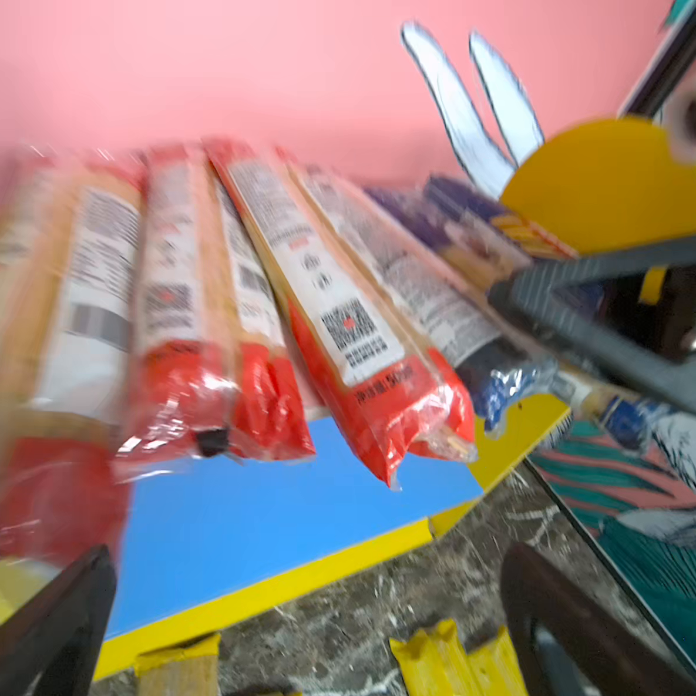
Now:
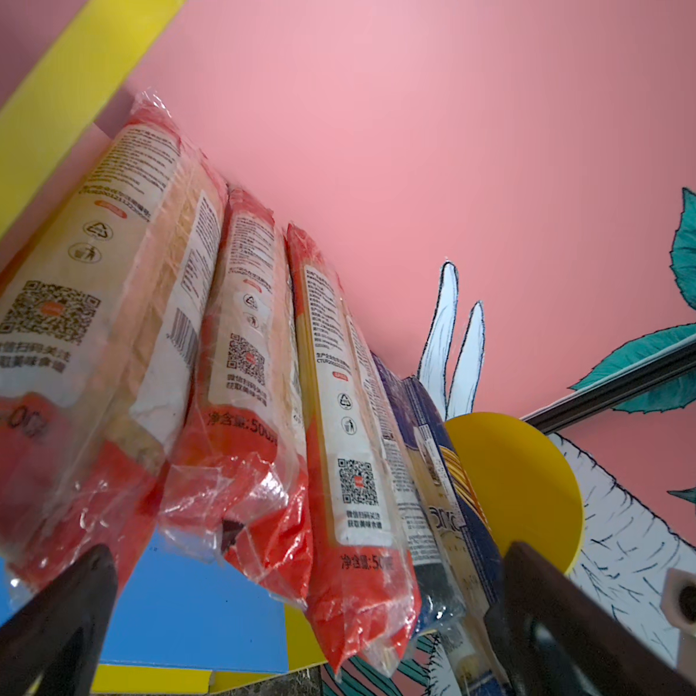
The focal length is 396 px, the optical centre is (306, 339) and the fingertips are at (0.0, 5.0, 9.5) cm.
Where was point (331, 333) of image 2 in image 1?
[276, 211]
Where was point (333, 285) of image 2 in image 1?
[270, 162]
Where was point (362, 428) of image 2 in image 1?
[339, 273]
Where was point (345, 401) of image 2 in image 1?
[311, 262]
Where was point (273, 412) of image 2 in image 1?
[203, 325]
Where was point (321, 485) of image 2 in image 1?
[319, 348]
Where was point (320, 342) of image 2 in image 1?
[268, 227]
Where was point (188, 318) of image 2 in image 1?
[90, 303]
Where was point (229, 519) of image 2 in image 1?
[198, 431]
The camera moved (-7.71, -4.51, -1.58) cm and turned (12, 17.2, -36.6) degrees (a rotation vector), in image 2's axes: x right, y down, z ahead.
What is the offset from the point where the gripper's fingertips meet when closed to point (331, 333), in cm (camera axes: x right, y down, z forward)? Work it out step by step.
Same point in image 1: (276, 211)
Lens distortion: small
Without the rotation = (276, 211) rotated by (-12, -17.2, 36.6) degrees = (221, 261)
Disparity in x = 221 - 331 = -110 px
Pixels from centre = 221 - 306 = -85 px
Depth = (focal length * move right - pixels from centre * move ahead) / disparity = (396 * (-7.71) - (-85) * (-1.58)) / (-110) = (-3053.16 - 134.3) / (-110) = -3187.46 / (-110) = 29.0 cm
Right of the camera = (x - centre x) * depth / focal length = (331 - 306) * 29.0 / 396 = 1.8 cm
Down from the camera = (y - centre y) * depth / focal length = (333 - 339) * 29.0 / 396 = -0.4 cm
From the fingertips = (right, down, depth) - fingertips = (1.8, -0.4, 29.0) - (0.0, 5.0, 9.5) = (1.8, -5.4, 19.5) cm
Would closing now pinch that exact spot? no
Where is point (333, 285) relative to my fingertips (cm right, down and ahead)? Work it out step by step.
Same point in image 1: (270, 162)
Lens distortion: small, but non-square pixels can throw off triangulation
Depth by eye ≈ 32.7 cm
Right of the camera ≈ 2.3 cm
Down from the camera ≈ -4.2 cm
From the fingertips = (right, down, depth) - fingertips = (2.3, -4.2, 32.7) - (0.0, 5.0, 9.5) = (2.3, -9.2, 23.2) cm
Would closing now pinch that exact spot? no
